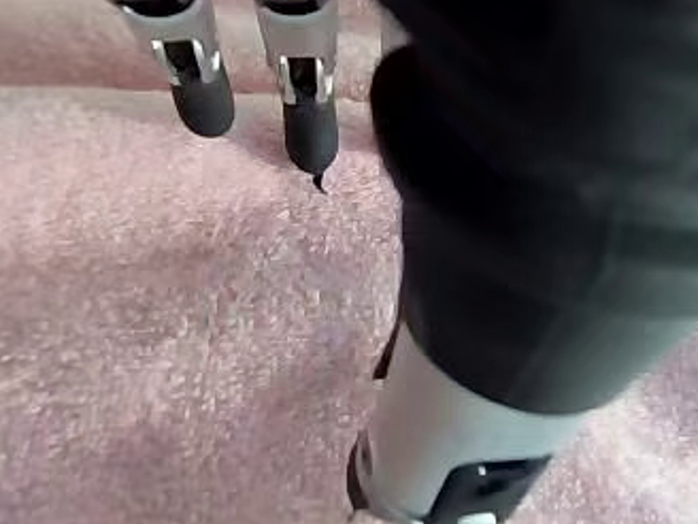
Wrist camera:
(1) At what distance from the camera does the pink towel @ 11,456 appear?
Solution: 15.3 cm
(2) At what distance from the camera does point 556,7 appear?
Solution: 4.9 cm
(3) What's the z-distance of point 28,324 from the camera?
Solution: 16.8 cm
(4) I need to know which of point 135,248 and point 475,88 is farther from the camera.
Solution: Point 135,248
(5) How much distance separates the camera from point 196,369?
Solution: 16.6 cm
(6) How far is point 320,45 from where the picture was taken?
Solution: 15.0 cm
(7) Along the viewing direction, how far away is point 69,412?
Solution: 15.9 cm
